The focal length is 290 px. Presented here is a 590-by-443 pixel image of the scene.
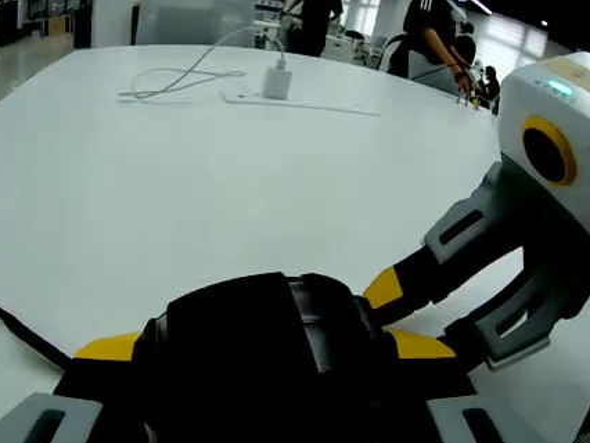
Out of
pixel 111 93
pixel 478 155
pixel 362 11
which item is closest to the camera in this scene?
pixel 111 93

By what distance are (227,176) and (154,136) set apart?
116 mm

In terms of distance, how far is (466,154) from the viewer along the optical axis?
0.518 metres

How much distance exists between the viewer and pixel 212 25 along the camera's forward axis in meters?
0.868

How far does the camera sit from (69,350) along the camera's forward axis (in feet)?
0.368

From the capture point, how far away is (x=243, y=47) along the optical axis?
37.79 inches

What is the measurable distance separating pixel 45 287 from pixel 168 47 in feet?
2.949

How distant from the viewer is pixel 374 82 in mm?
854

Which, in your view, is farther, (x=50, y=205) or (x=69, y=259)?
(x=50, y=205)

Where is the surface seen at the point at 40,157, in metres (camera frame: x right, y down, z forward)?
(-0.271, -0.065, 0.220)

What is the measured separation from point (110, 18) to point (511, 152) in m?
4.450

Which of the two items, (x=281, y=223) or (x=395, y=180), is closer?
(x=281, y=223)

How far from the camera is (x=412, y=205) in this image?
0.304m

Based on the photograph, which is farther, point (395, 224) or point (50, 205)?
point (395, 224)

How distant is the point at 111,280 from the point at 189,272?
5.2 cm

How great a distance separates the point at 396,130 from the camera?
498 millimetres

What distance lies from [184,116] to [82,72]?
0.387 meters

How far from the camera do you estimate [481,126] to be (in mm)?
842

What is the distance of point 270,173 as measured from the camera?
0.941 ft

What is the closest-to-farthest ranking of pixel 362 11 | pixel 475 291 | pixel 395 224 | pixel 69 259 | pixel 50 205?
pixel 69 259, pixel 50 205, pixel 475 291, pixel 395 224, pixel 362 11

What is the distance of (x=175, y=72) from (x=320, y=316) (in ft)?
1.996

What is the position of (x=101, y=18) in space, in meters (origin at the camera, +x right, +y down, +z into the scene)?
(-2.525, -2.669, 2.543)

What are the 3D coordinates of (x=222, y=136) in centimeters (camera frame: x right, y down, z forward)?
(-8.6, -10.1, 32.9)
